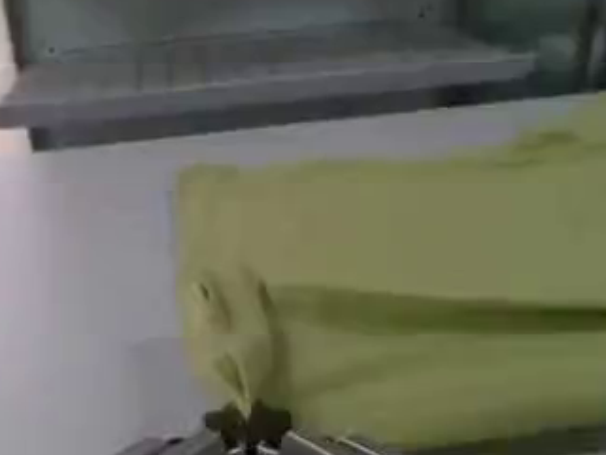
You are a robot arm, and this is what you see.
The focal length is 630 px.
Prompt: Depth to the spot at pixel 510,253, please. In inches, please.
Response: 13.5 inches

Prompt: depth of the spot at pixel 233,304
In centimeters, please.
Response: 28.7 centimeters

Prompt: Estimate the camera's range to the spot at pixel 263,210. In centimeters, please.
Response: 38.6 centimeters

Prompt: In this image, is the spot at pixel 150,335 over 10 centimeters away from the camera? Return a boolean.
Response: True

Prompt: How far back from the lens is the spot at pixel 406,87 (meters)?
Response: 1.097 meters

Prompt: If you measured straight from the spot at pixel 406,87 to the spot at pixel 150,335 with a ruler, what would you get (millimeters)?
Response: 890 millimeters

